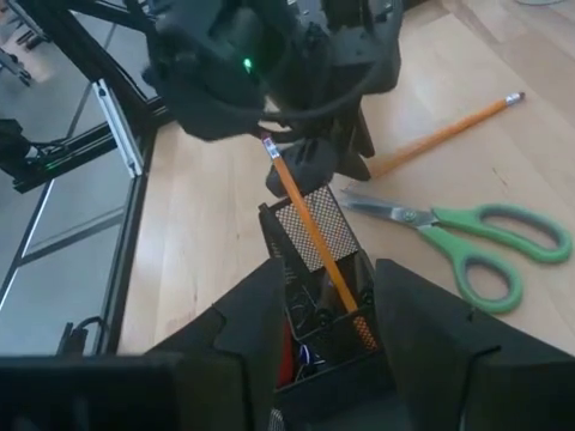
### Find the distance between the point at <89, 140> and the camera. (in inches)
28 inches.

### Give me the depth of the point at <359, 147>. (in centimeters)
38 centimeters or so.

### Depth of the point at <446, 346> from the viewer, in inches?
The depth is 3 inches.

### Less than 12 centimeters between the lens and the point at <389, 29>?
nope

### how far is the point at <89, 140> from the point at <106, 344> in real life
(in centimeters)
Around 44 centimeters.

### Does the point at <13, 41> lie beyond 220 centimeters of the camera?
yep

